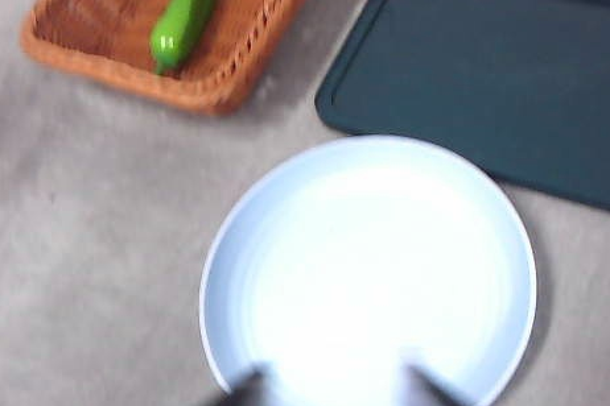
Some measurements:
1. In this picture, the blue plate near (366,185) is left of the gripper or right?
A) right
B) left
A
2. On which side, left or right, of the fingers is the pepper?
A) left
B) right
A
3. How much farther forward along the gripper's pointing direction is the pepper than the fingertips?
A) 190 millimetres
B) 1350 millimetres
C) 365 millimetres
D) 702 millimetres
C
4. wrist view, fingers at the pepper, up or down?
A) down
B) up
B
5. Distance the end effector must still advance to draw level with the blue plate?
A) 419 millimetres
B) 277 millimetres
B
